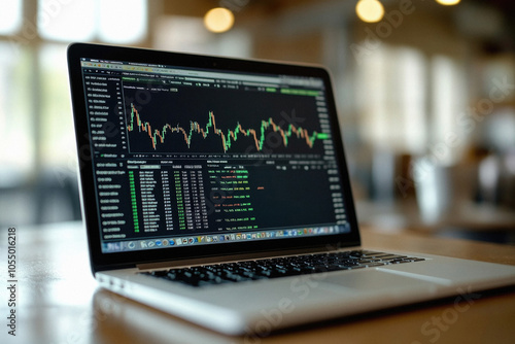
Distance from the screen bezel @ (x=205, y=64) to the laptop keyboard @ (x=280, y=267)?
roughly 28.9 cm
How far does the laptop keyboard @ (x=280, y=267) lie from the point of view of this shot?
roughly 91.8 cm
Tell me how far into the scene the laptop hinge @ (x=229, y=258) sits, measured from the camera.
roughly 100.2 cm
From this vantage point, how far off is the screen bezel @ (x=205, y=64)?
roughly 106.2 cm
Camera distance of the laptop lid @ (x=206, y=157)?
roughly 102.3 cm
